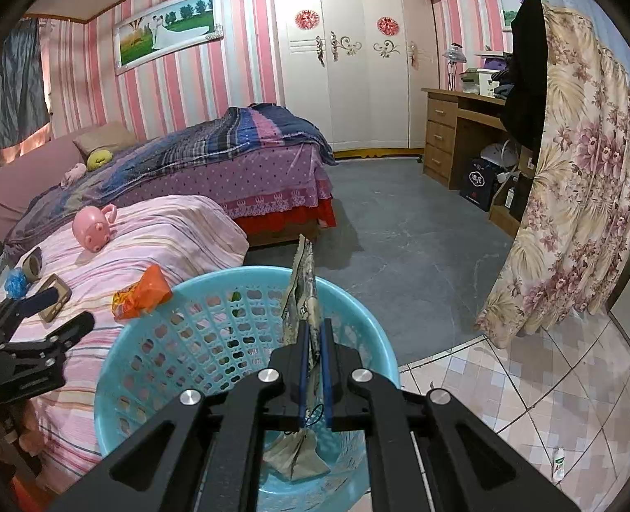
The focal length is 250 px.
Query: Estimate depth: the point at (331, 358).
Result: Around 9.1 centimeters
Query: Tell me the distance between the camera and the point at (156, 145).
Result: Around 132.3 centimeters
Query: Under 52 centimeters from the camera, the point at (454, 328)?
Result: No
Query: Tell me how far into the scene the point at (268, 163) sits, measured from the camera.
Result: Around 87.5 centimeters
